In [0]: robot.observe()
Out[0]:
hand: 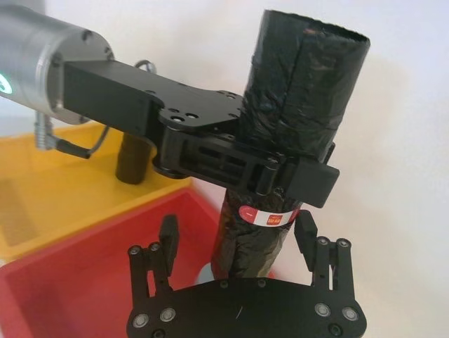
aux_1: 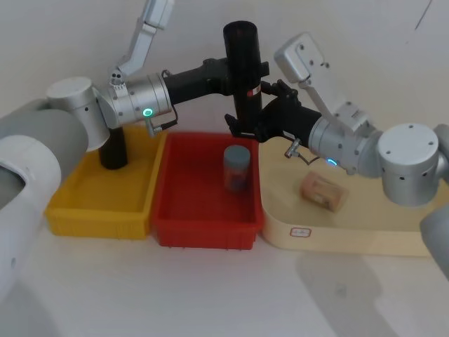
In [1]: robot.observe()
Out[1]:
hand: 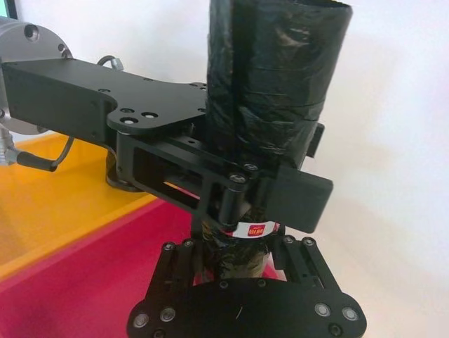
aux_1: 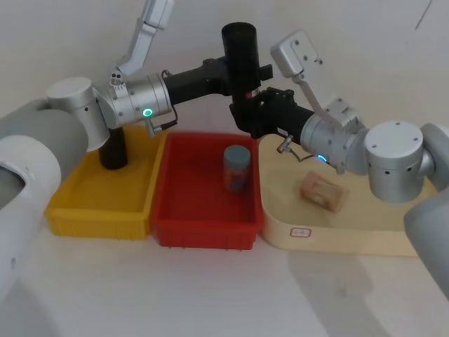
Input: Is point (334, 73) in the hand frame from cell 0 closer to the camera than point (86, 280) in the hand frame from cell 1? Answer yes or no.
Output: Yes
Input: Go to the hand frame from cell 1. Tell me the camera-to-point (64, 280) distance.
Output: About 11.6 in
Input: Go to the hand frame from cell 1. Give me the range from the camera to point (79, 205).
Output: About 15.3 in
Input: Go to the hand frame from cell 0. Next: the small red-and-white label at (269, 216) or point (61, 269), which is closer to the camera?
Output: The small red-and-white label at (269, 216)
